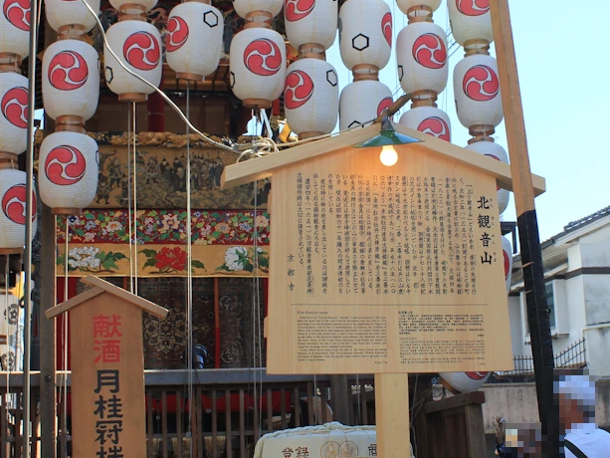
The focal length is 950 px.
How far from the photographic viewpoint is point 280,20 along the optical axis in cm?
1147

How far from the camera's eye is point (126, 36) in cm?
907

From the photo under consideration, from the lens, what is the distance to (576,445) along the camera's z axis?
5.58 metres

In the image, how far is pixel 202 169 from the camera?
11.2 meters

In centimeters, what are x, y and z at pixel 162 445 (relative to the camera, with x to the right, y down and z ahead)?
(-110, 168, 755)

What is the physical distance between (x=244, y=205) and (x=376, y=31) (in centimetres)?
260

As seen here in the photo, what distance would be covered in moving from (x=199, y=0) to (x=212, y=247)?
9.25ft

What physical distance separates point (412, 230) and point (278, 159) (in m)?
0.78

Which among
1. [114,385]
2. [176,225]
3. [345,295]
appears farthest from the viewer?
[176,225]

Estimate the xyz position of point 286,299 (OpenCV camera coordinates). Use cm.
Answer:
(-9, 34, 466)

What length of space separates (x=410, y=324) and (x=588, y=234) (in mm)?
20589

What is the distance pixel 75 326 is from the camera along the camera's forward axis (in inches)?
228

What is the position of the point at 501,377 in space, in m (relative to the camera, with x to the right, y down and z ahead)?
(4.79, 3.62, 23.23)

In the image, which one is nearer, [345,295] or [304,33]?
[345,295]

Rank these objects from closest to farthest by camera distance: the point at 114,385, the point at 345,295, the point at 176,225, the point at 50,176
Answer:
the point at 345,295, the point at 114,385, the point at 50,176, the point at 176,225

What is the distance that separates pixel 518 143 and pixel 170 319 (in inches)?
295

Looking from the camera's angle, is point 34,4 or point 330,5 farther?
point 330,5

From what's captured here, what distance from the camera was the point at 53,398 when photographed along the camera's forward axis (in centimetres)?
825

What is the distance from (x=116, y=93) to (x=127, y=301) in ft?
12.4

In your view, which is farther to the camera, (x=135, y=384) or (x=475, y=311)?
(x=135, y=384)

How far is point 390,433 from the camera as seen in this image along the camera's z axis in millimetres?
4668

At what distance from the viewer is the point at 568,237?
24.3 m

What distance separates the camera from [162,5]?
11.8m
